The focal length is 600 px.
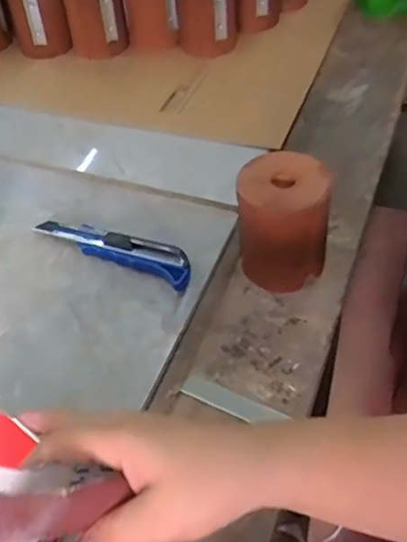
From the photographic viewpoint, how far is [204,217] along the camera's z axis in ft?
1.92

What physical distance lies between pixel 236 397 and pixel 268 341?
0.06 metres

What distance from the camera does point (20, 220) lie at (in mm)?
604

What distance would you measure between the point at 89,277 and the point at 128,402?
132 mm

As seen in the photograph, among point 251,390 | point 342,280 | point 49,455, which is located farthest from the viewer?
point 342,280

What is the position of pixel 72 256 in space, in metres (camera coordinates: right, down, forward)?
(-0.125, -0.014, 0.570)

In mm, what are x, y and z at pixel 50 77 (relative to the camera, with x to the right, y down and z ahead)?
(-207, -262, 786)

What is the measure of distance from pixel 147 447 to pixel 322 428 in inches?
3.69

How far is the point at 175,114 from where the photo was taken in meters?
0.72

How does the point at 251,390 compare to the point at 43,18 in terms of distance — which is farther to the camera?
the point at 43,18

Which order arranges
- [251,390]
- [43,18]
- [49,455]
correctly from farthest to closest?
[43,18], [251,390], [49,455]

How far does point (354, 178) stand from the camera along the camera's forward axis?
63.9 cm

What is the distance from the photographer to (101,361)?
1.609 feet

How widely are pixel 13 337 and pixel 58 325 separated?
3.8cm

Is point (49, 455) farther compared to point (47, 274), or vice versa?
point (47, 274)

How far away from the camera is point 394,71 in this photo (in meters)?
0.80

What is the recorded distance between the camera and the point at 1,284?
0.55 metres

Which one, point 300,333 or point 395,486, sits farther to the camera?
point 300,333

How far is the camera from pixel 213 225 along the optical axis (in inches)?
22.78

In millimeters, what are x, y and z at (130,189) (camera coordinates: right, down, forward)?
(-76, -85, 621)

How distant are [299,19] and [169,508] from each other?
2.520 feet

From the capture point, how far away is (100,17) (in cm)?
77.5

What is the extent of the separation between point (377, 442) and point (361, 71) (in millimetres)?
593
